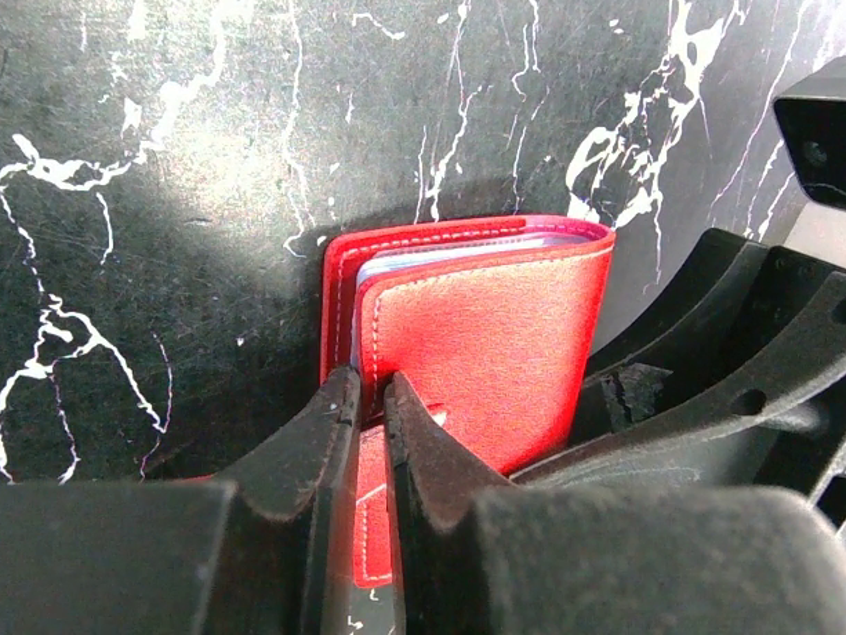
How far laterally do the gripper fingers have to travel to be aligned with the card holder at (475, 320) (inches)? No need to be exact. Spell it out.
One inch to the right.
